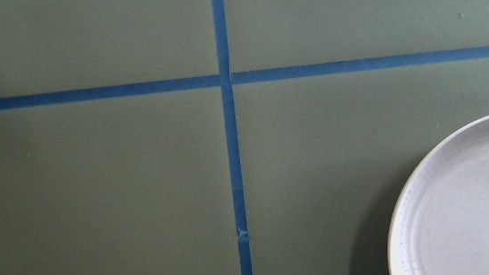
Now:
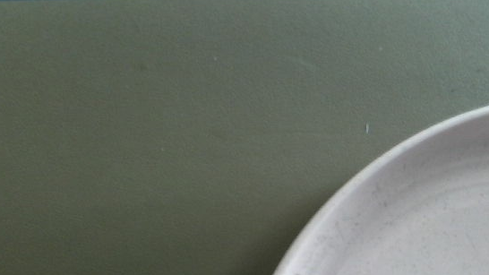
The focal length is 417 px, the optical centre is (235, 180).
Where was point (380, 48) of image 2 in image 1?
[443, 88]
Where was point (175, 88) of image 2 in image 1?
[351, 112]
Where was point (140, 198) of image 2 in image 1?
[337, 160]
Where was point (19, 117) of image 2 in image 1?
[287, 128]
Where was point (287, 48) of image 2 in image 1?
[400, 91]
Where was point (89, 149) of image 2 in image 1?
[315, 140]
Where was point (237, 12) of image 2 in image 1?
[378, 77]
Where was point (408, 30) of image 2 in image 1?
[456, 79]
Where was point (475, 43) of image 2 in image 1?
[488, 82]
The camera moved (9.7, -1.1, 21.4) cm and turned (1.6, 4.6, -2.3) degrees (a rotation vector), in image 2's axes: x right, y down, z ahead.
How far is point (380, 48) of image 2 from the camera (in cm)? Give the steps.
Same point in image 1: (443, 88)
Lens distortion: small
Corrected for the turn = (443, 88) rotated by (-1.6, -4.6, 2.3) degrees = (405, 111)
Disparity in y = 111 - 48 = 63 px
Pixels from centre = 111 - 180 = -69 px
Depth = (focal length * move down - pixels from centre * move ahead) / disparity = (417 * (-1.1) - (-69) * 21.4) / 63 = (-458.7 - (-1476.6)) / 63 = 1017.9 / 63 = 16.2 cm
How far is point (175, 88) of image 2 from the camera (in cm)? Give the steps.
Same point in image 1: (351, 112)
Lens distortion: small
Corrected for the turn = (351, 112) rotated by (-1.6, -4.6, 2.3) degrees = (318, 129)
Disparity in x = 318 - 175 = 143 px
Pixels from centre = 318 - 235 = 83 px
Depth = (focal length * move right - pixels from centre * move ahead) / disparity = (417 * 9.7 - 83 * 21.4) / 143 = (4044.9 - 1776.2) / 143 = 2268.7 / 143 = 15.9 cm
